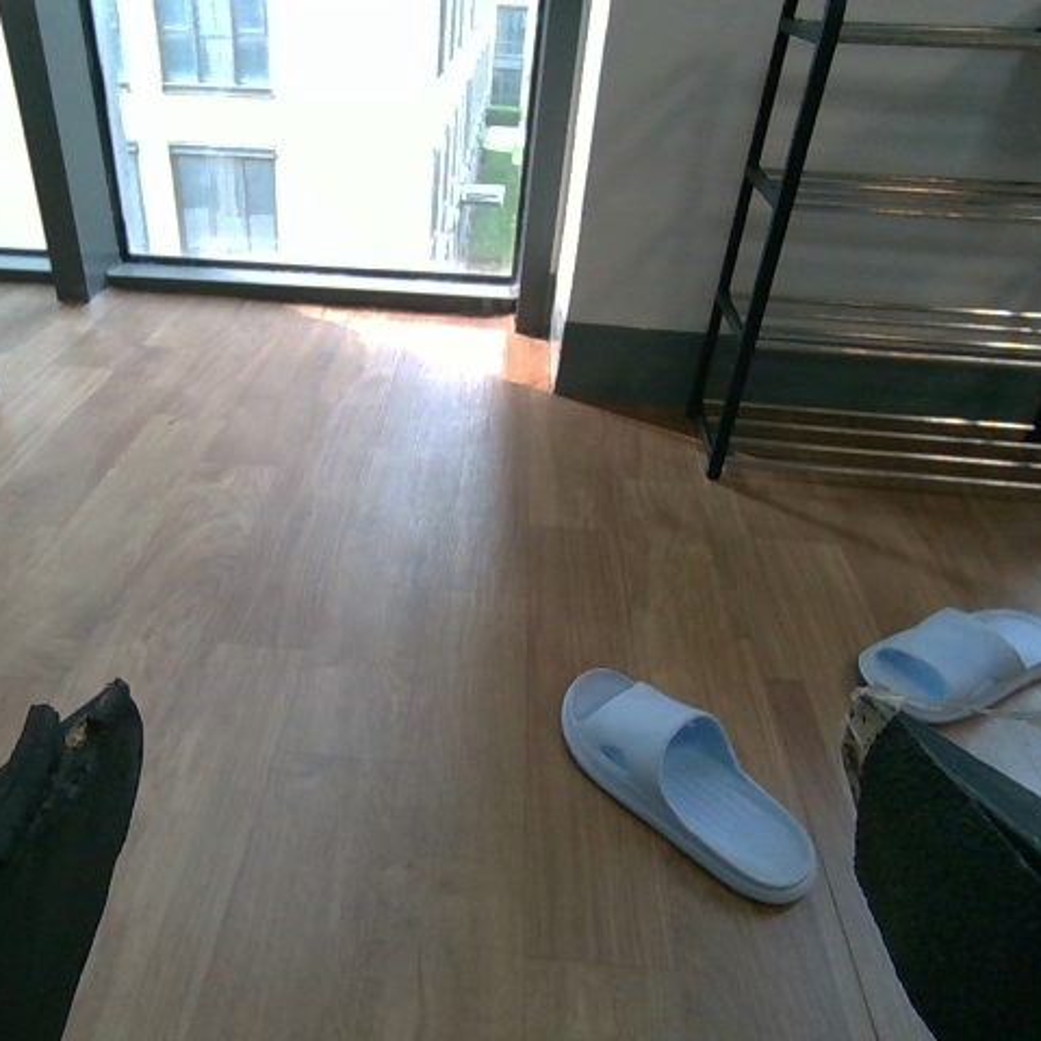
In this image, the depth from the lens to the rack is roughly 1228 mm.
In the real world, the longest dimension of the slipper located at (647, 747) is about 238 mm.
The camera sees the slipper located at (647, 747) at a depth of 686 mm.
